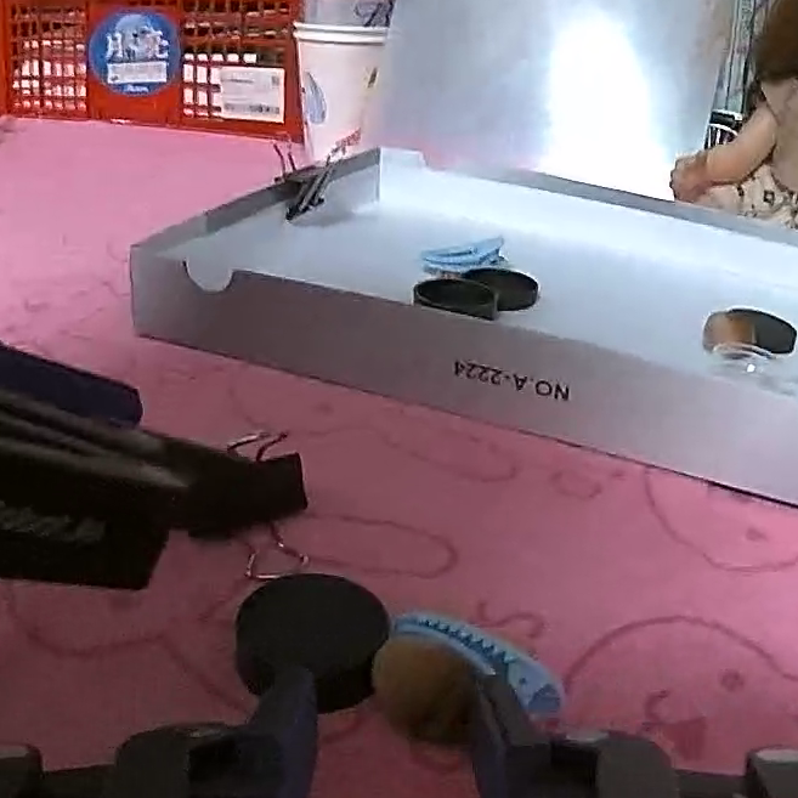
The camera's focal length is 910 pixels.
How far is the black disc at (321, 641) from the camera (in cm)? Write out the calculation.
True span ≈ 3.1 cm
Edge pixels: (235, 619), (374, 655)
Apparent span = √((374 - 235)² + (655 - 619)²) = 144 px
Distance from the camera = focal length · true span / apparent span = 910 · 3.1 / 144 = 19.6 cm
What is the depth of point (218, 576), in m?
0.218
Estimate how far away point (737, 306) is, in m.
0.398
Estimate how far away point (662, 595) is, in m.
0.222
